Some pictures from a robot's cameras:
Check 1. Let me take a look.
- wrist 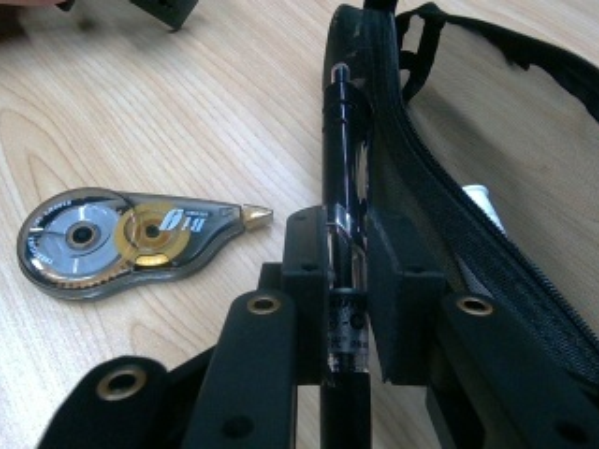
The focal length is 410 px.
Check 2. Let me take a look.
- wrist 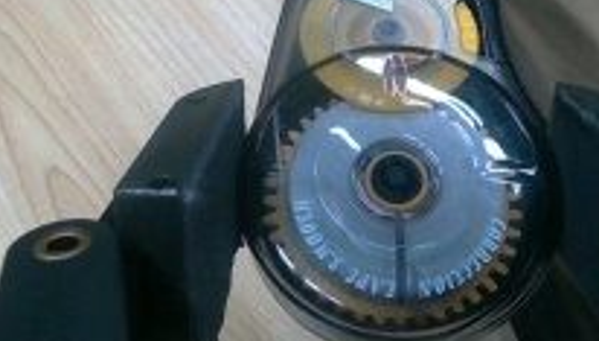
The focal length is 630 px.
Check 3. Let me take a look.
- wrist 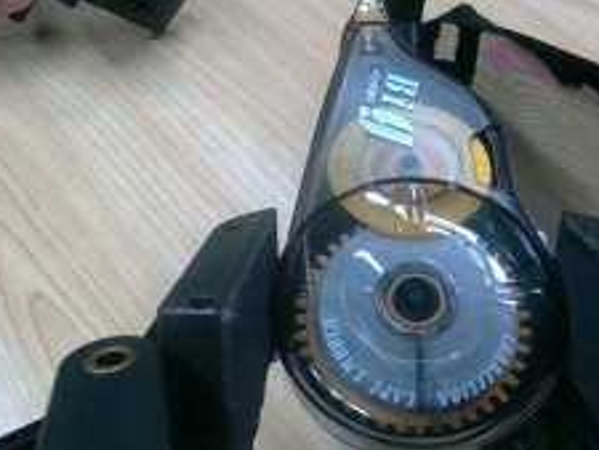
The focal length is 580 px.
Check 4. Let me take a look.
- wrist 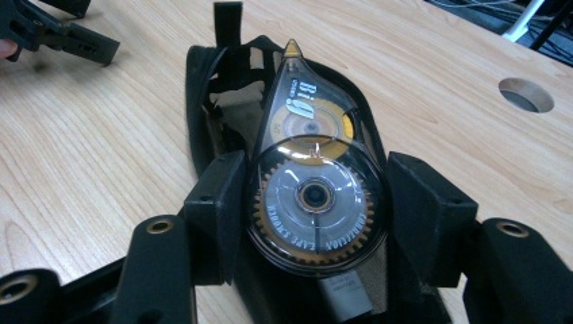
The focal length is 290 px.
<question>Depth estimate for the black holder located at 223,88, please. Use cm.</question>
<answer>22.2</answer>
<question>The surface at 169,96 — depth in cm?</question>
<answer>25.1</answer>
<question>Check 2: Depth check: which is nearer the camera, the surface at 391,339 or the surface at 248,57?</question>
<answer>surface at 391,339</answer>
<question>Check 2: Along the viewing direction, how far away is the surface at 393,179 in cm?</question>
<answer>8.9</answer>
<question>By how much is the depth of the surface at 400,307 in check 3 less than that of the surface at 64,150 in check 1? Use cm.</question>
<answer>11.8</answer>
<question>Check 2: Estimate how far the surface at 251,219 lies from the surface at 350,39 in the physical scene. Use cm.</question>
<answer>3.3</answer>
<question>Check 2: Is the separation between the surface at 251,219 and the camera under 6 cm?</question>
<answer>nope</answer>
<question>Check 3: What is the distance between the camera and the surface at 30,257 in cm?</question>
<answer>22.9</answer>
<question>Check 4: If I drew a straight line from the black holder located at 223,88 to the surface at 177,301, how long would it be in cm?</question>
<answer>19.3</answer>
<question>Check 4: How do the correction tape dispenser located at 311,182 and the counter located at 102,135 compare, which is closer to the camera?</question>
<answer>correction tape dispenser</answer>
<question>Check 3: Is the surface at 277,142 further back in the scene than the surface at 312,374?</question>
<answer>yep</answer>
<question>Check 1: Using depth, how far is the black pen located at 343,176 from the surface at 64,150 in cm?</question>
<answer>15.7</answer>
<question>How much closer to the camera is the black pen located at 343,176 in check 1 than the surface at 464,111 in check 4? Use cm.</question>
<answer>13.8</answer>
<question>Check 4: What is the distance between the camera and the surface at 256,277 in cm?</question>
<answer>14.1</answer>
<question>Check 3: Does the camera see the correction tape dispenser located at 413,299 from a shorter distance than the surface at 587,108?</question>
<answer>yep</answer>
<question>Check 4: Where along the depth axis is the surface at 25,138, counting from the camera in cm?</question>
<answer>21.6</answer>
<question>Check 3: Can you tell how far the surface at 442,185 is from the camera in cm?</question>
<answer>9.3</answer>
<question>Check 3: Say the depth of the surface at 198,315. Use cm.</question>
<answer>7.3</answer>
